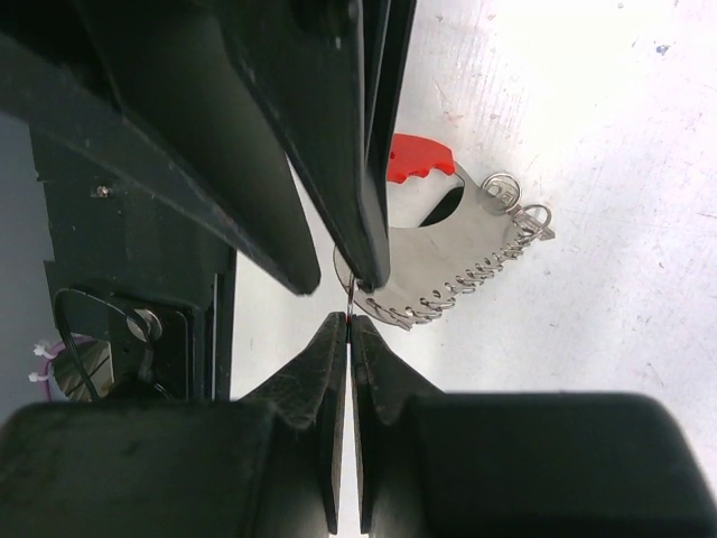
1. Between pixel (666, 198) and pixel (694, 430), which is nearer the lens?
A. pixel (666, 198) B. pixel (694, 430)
A.
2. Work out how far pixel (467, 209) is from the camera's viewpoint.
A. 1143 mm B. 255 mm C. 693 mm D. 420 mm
B.
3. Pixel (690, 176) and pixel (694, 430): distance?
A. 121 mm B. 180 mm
B.
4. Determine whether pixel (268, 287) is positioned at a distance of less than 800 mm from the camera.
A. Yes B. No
A.
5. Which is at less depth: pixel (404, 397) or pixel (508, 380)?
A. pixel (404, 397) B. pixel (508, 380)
A.
